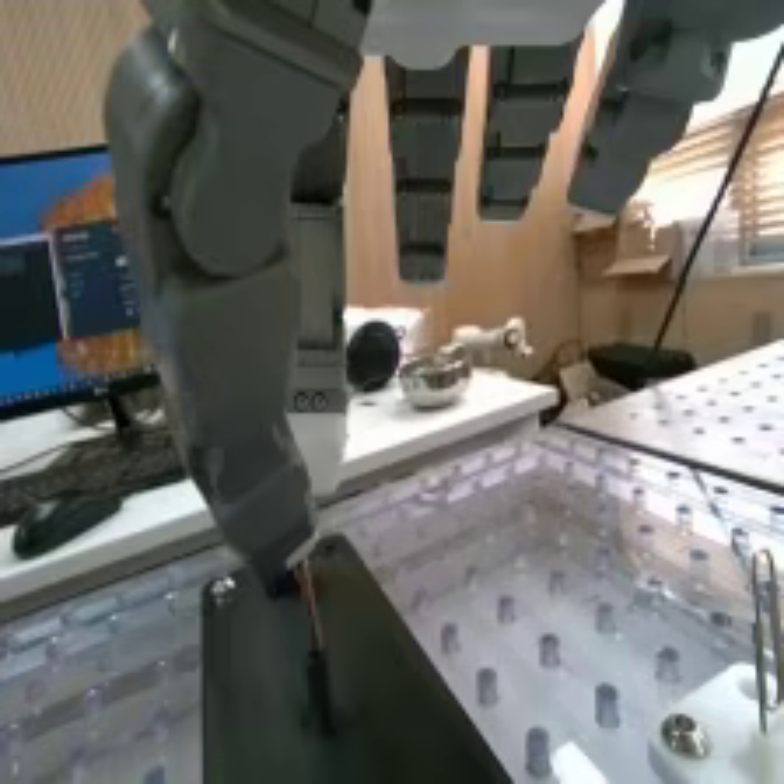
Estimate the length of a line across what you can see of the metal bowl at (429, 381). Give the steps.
Real size ~ 11.0 cm
Edge pixels: (403, 390), (469, 368)
Size in pixels = sqrt((469 - 403)**2 + (390 - 368)**2) = 70 px
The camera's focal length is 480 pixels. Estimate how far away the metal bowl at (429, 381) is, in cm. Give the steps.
Distance = focal length * real size / size in pixels = 480 * 11.0 / 70 = 75.4 cm
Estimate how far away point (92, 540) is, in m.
0.512
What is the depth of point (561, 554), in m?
0.210
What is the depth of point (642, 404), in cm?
36.9
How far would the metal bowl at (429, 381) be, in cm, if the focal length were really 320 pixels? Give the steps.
Distance = focal length * real size / size in pixels = 320 * 11.0 / 70 = 50.3 cm
